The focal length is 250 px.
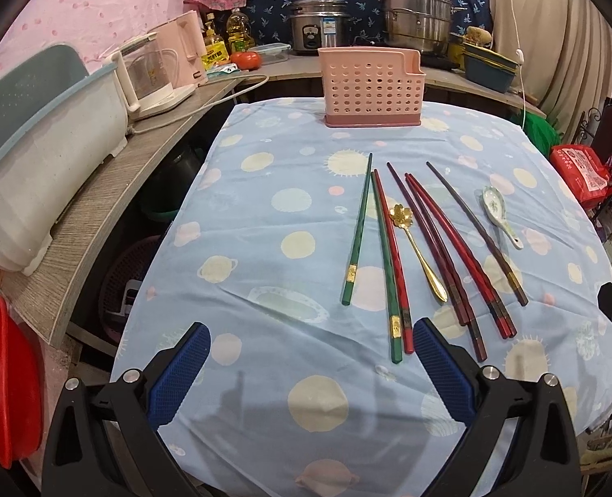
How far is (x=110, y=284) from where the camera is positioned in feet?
1.63

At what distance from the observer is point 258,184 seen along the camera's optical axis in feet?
1.08

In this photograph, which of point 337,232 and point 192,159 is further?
point 192,159

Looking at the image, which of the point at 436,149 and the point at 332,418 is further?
the point at 436,149

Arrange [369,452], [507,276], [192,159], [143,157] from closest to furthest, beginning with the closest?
[369,452], [507,276], [143,157], [192,159]

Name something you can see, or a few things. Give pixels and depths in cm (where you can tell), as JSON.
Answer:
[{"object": "gold flower spoon", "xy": [421, 253], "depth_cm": 23.4}, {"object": "dish tub", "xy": [45, 160]}, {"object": "kettle", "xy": [155, 83], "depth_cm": 42.4}, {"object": "pink perforated utensil holder", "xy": [370, 89], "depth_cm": 35.1}]

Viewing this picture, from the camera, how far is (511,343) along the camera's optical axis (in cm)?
16.0

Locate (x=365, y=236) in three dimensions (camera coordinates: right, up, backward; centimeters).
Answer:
(6.2, 1.2, -25.5)

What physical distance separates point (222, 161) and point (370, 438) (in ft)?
1.37

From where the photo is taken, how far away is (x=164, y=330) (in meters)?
0.21

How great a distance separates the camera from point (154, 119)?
44.0cm

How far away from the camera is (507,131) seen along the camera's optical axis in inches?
15.68

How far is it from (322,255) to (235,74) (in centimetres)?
65.8

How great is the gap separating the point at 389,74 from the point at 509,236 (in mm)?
314

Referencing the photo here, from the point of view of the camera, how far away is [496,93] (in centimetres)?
53.5

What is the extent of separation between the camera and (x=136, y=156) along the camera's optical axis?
32.9cm

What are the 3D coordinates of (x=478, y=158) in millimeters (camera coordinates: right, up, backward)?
(289, 151, -325)

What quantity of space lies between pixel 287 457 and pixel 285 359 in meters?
0.08
